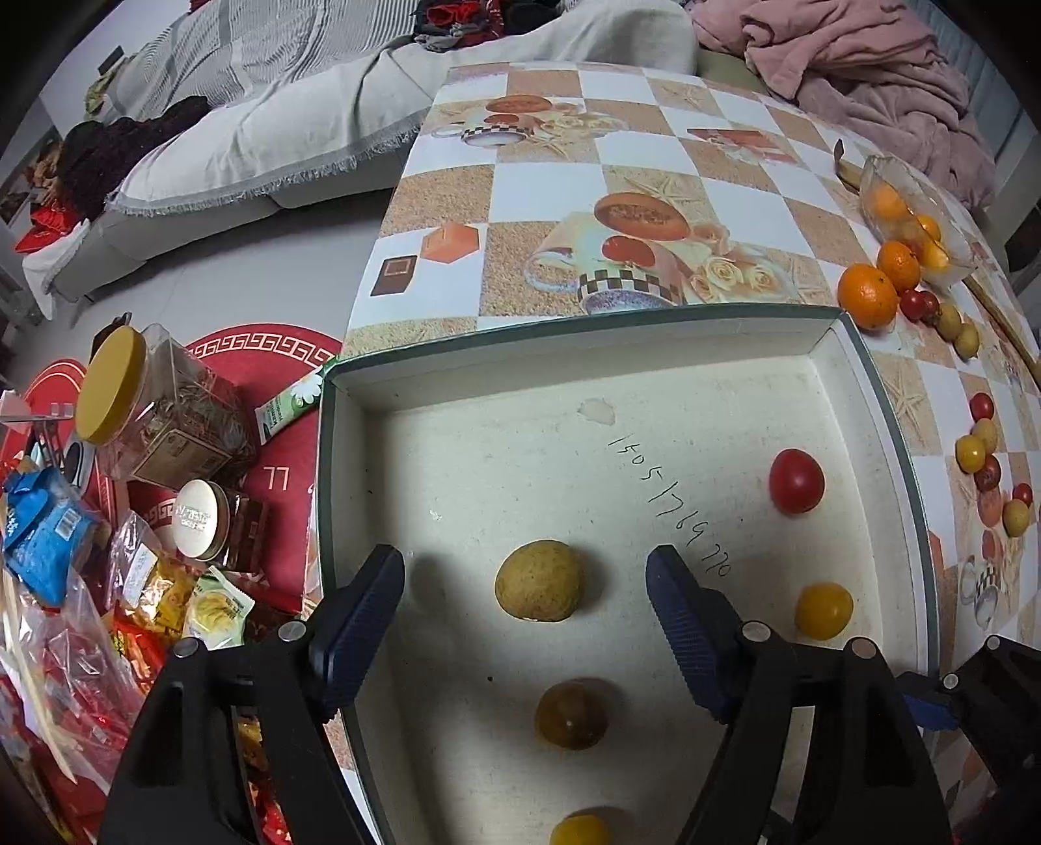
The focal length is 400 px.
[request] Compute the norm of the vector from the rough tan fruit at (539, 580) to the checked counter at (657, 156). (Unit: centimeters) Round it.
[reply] The segment joining the rough tan fruit and the checked counter has a length of 27 centimetres.
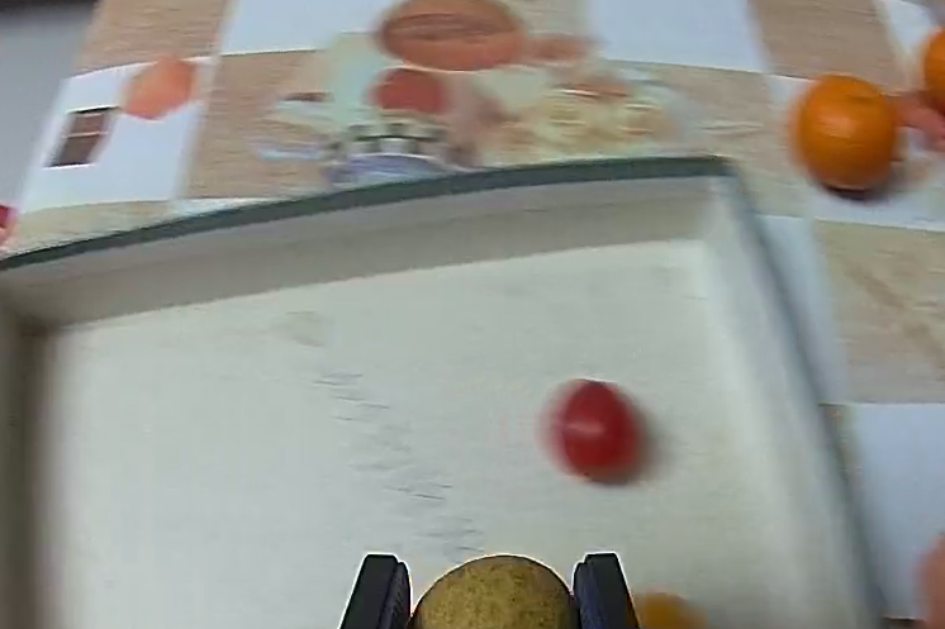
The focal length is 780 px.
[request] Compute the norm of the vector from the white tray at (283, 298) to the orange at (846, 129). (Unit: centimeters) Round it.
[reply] The segment joining the white tray and the orange has a length of 18 centimetres.
